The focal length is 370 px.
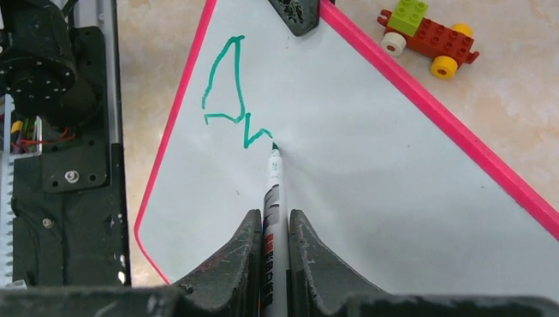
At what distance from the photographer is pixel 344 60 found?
0.487ft

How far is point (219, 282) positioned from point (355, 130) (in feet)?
0.332

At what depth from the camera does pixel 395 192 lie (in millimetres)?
158

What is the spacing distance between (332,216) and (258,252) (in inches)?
3.86

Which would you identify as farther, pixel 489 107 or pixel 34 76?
pixel 489 107

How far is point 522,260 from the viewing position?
0.131m

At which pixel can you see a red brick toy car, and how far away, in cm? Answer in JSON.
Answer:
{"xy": [426, 34], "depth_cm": 41.3}

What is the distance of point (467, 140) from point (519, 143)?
342mm

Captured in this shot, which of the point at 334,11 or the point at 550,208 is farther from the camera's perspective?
the point at 334,11

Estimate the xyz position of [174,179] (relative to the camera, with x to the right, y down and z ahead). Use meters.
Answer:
(-0.078, 0.016, 0.277)

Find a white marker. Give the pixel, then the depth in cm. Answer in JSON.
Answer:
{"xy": [273, 186], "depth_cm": 15.8}

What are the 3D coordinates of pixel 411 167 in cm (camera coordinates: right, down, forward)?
(5.3, 0.4, 14.8)

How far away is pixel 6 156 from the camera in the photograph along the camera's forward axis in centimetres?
41.7

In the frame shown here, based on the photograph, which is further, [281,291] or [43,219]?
[43,219]

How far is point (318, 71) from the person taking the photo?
0.158 m

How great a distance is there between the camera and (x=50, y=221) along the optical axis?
0.392 metres

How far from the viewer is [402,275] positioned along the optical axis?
0.565 feet

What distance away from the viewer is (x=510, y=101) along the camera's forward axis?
420 millimetres

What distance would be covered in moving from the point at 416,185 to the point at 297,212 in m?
0.054
